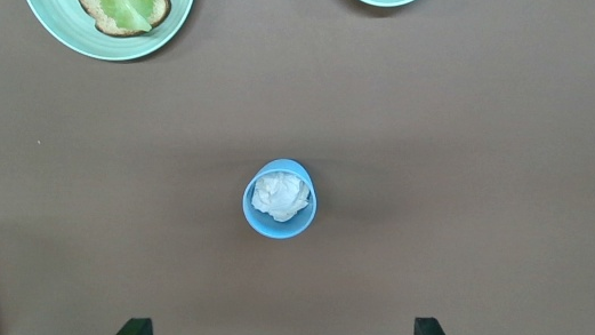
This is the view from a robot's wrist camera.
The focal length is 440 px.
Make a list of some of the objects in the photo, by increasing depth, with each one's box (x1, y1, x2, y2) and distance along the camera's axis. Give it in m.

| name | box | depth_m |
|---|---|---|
| blue cup | [243, 159, 316, 239] | 0.508 |
| crumpled white paper | [251, 172, 309, 222] | 0.514 |

